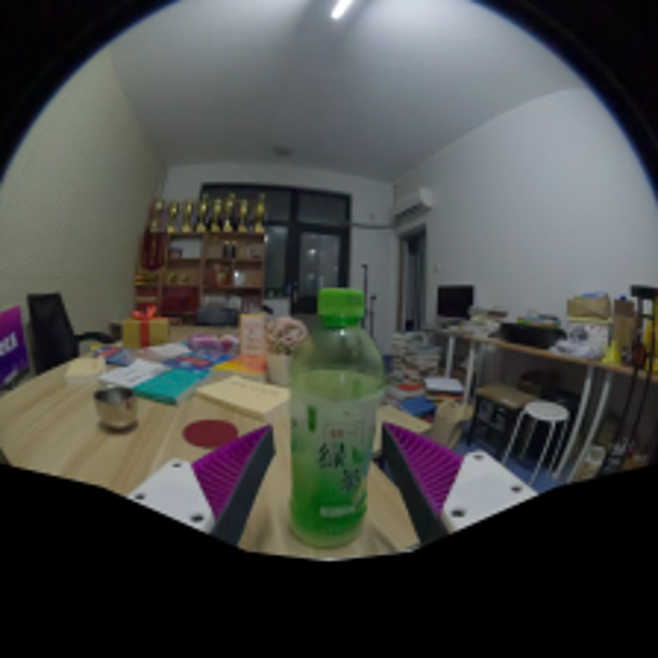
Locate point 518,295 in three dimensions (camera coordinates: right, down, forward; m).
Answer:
(1.590, -0.274, 1.726)

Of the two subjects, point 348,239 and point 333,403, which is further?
point 348,239

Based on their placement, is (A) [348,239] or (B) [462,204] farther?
(A) [348,239]

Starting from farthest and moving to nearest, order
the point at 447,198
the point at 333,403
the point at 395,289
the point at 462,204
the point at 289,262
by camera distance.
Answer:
the point at 395,289 → the point at 289,262 → the point at 447,198 → the point at 462,204 → the point at 333,403

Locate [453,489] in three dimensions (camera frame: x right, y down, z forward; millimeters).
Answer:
(45, 60, 72)

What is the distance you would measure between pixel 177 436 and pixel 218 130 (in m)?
3.389

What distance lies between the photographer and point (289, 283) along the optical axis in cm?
360.4

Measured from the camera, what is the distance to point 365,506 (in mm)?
156

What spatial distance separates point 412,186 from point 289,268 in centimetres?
226.4

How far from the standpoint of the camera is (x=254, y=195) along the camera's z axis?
331.3 centimetres

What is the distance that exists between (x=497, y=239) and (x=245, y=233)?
2970 mm

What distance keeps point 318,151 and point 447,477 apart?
12.484 feet

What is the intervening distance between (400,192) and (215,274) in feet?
10.242

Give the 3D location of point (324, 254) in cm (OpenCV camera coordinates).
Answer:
(-9.0, -109.5, 372.4)

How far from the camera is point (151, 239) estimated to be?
2.769 m

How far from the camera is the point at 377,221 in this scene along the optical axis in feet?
12.803

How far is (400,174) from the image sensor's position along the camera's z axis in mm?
3488

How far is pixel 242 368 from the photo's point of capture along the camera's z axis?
2.159ft

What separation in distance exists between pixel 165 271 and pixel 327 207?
2570mm

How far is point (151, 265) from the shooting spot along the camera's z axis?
2814mm

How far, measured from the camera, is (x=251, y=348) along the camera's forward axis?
0.855 m

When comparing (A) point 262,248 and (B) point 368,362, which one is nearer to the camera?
(B) point 368,362

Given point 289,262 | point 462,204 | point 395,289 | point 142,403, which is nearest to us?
point 142,403
